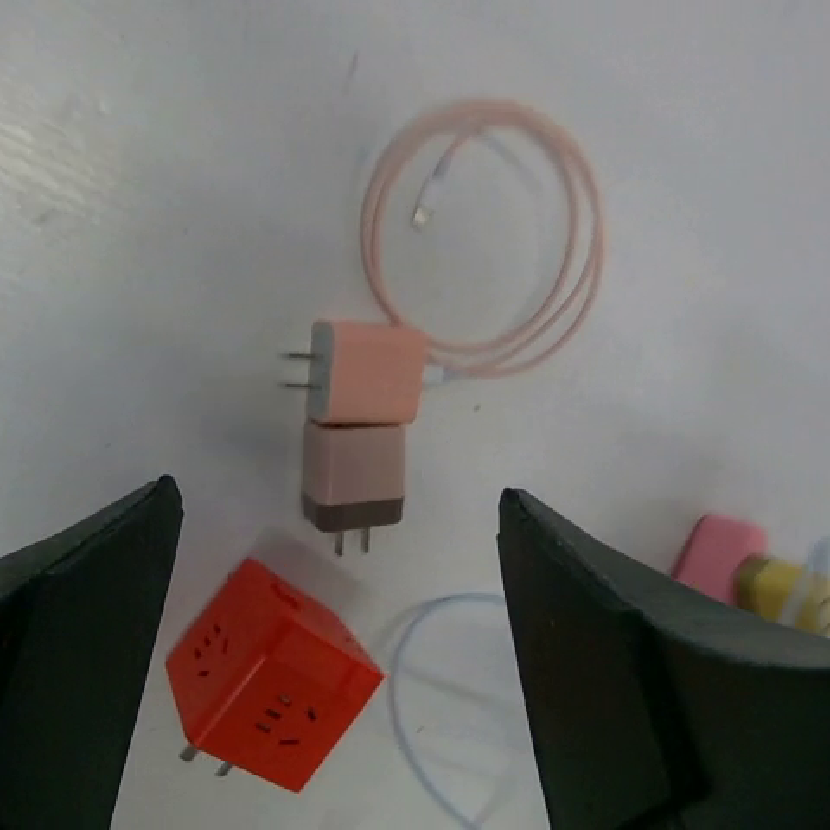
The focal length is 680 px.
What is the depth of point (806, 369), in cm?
44.8
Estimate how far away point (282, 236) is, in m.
0.283
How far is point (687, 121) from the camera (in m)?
0.361
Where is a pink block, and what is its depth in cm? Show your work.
Pixel: (721, 543)
Edges: (688, 538), (740, 564)
Apparent size = sqrt((740 - 688)^2 + (564 - 538)^2) = 58 px
Real size: about 3.3 cm
Distance from the camera = focal length * real size / apparent size = 680 * 3.3 / 58 = 38.7 cm
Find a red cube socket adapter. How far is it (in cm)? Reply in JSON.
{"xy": [272, 678], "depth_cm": 25.5}
